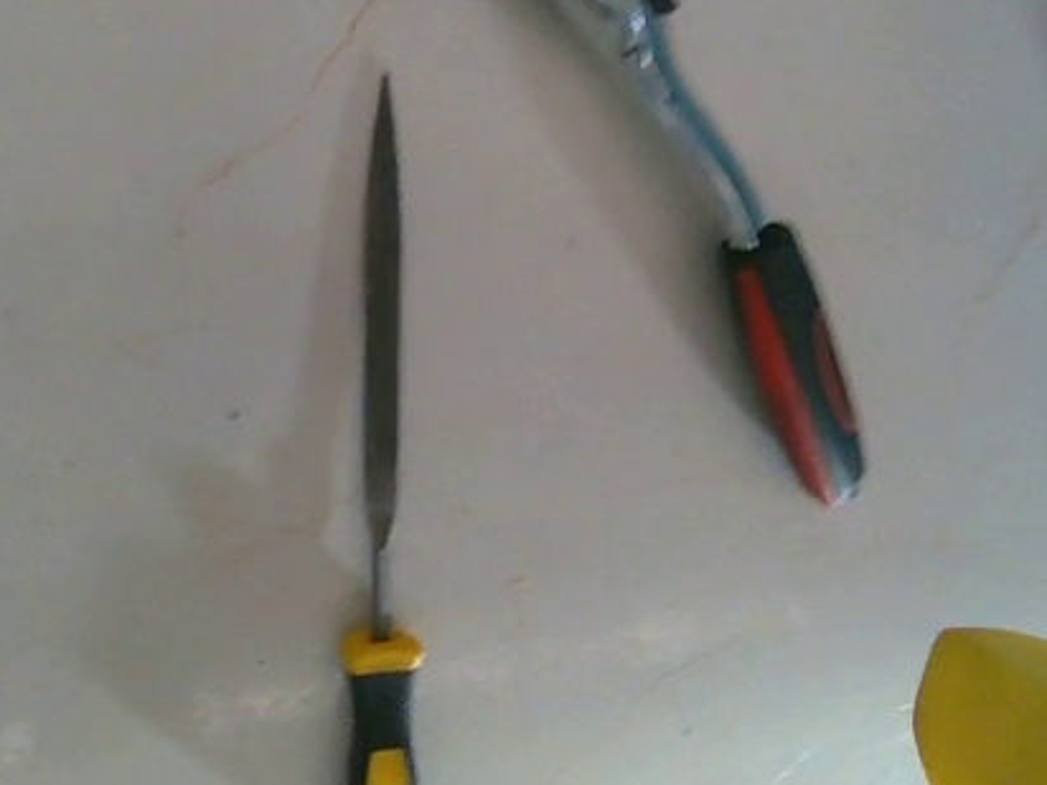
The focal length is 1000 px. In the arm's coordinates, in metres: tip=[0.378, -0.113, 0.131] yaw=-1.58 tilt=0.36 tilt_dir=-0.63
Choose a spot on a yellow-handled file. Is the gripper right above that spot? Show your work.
Yellow-handled file: pixel (377, 344)
Spot straight below the gripper: (292, 404)
Error right in the picture ≈ 0.017 m
Error up in the picture ≈ 0.012 m
Picture right, in the arm's axes = (cos(yaw), sin(yaw)) = (cos(-1.58), sin(-1.58)) = (-0.009, -1.000)
Picture up, in the arm's axes = (-sin(yaw), cos(yaw)) = (1.000, -0.009)
Move = error right × picture right + error up × picture up = 0.017 × (-0.009, -1.000) + 0.012 × (1.000, -0.009) = (0.012, -0.017) m
New position = tip + move = (0.378, -0.113) + (0.012, -0.017) = (0.390, -0.130) m
Length of the move = √(0.012² + (-0.017)²) = 0.021 m
Lined up (within 0.02 m)? 0.021 ≥ 0.02, so no
